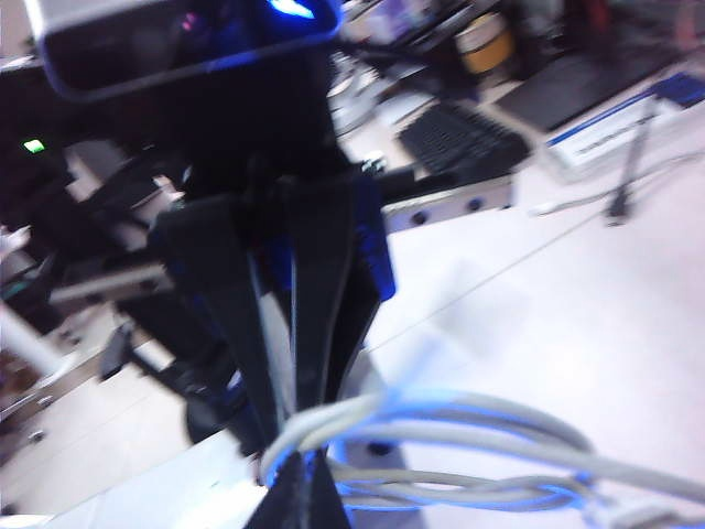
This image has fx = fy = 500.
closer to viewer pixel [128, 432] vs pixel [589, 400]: pixel [589, 400]
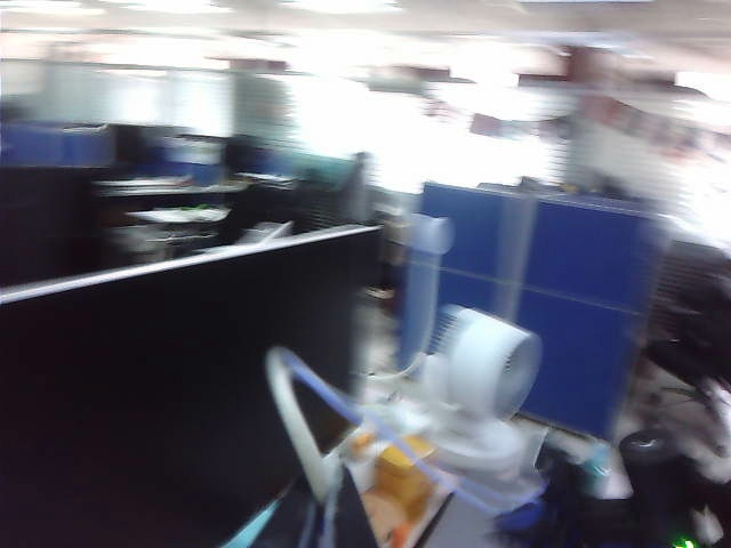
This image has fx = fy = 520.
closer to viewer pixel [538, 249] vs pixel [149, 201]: pixel [538, 249]
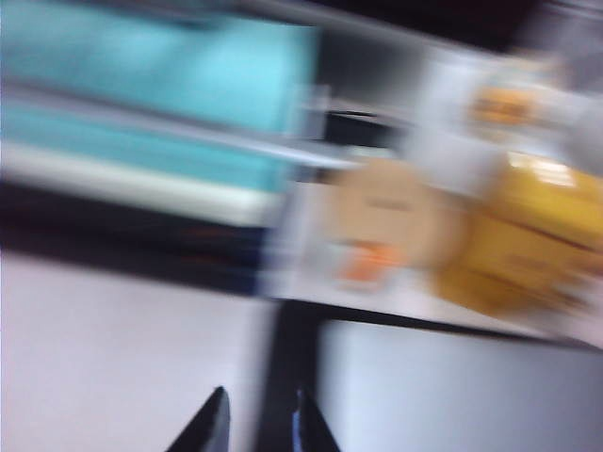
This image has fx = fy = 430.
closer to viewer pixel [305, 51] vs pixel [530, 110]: pixel [530, 110]
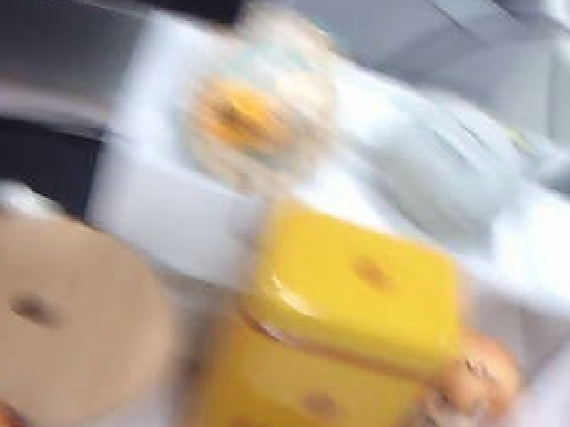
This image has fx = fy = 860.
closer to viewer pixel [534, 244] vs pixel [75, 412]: pixel [75, 412]
